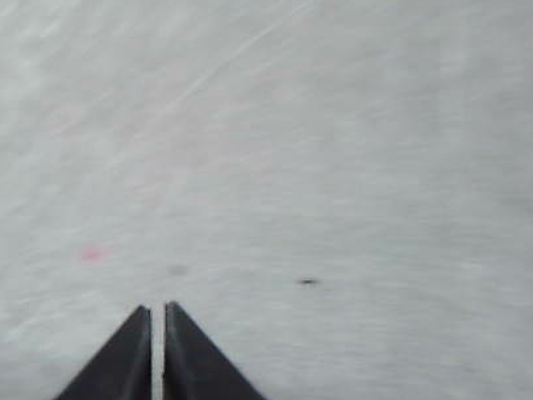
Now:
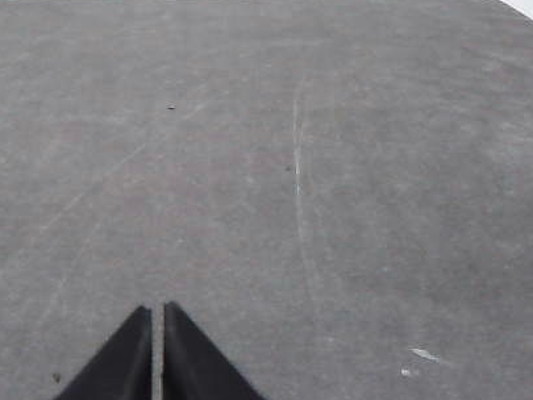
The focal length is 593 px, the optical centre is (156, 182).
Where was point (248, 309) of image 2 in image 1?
[381, 221]
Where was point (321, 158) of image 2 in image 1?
[485, 53]
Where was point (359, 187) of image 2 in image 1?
[528, 93]
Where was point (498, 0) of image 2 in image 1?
out of view
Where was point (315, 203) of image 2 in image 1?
[471, 107]
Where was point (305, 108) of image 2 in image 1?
out of view
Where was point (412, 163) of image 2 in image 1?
out of view
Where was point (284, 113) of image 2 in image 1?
out of view
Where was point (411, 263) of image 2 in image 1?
out of view
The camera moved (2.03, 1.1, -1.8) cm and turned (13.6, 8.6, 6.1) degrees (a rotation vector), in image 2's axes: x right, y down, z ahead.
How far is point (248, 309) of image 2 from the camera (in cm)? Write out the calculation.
Same point in image 1: (381, 221)
Lens distortion: small
With the camera's turn undone = (381, 221) rotated by (-13.6, -8.6, -6.1) degrees = (301, 342)
Disparity in x = 301 - 248 = 53 px
Pixels from centre = 301 - 156 = 145 px
Depth = (focal length * move right - pixels from centre * move ahead) / disparity = (593 * 2.03 - 145 * (-1.8)) / 53 = (1203.79 - (-261)) / 53 = 1464.79 / 53 = 27.6 cm
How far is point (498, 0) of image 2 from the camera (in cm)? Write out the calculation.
Same point in image 1: out of view, so can't triangulate
Depth by eye: about 67.2 cm
